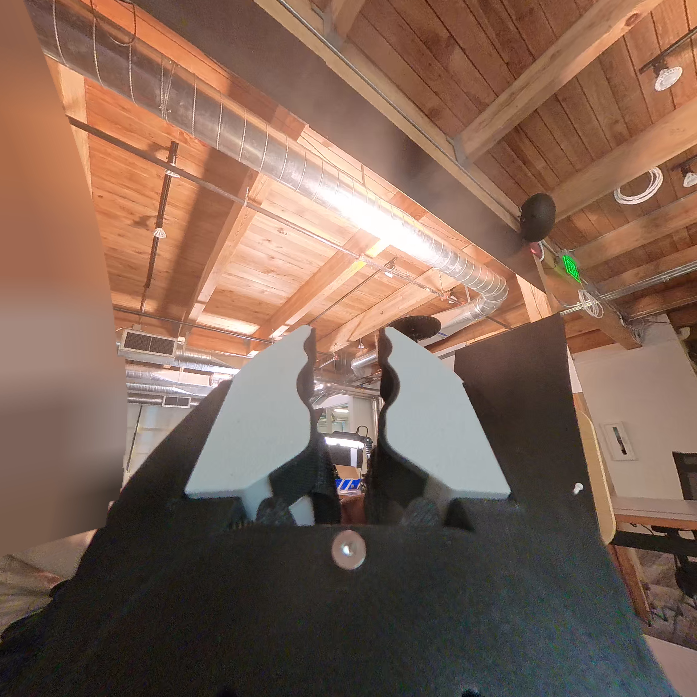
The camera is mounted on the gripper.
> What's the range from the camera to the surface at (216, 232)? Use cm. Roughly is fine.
About 326 centimeters.
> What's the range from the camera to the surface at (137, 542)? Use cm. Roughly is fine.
About 5 centimeters.
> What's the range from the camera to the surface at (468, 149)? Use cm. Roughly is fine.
About 227 centimeters.
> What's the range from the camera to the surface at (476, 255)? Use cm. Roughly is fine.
About 332 centimeters.
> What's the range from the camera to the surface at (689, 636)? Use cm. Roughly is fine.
About 169 centimeters.
